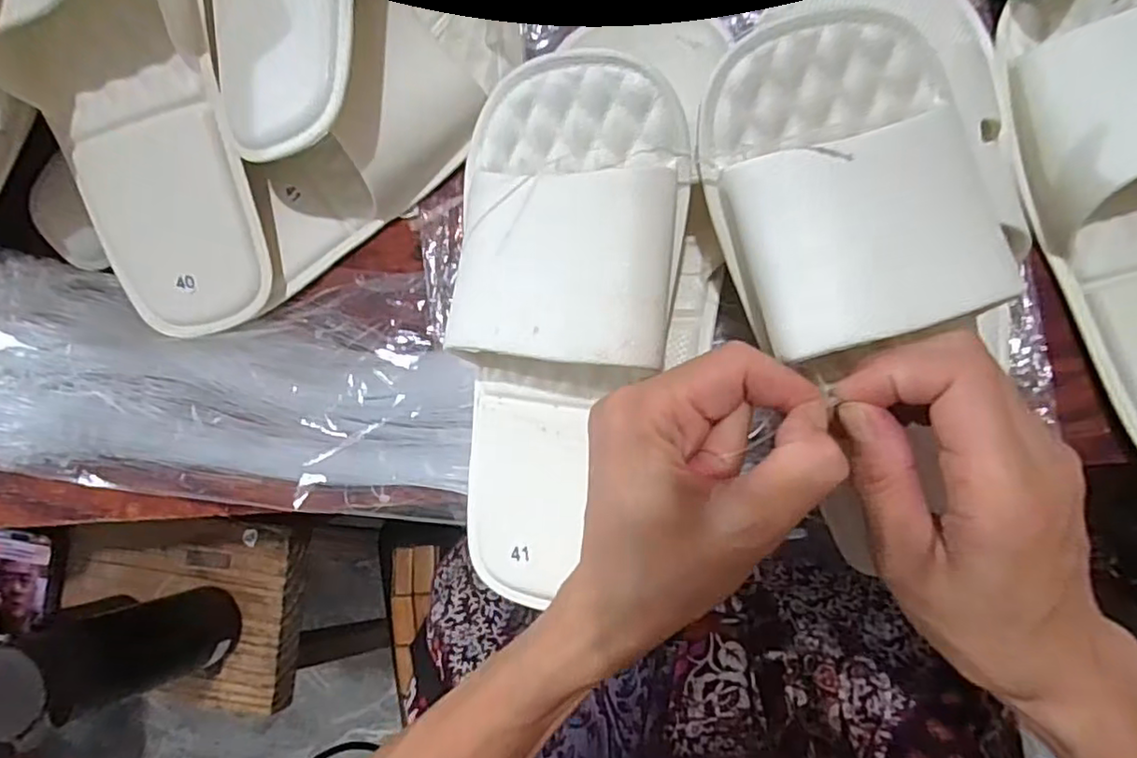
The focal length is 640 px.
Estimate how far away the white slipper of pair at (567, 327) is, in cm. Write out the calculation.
Opposite edges: (596, 49), (518, 605)
Physical size ≈ 23.1 cm
Apparent size = √((596 - 518)² + (605 - 49)²) = 561 px
Depth = focal length · physical size / apparent size = 640 · 23.1 / 561 = 26.4 cm
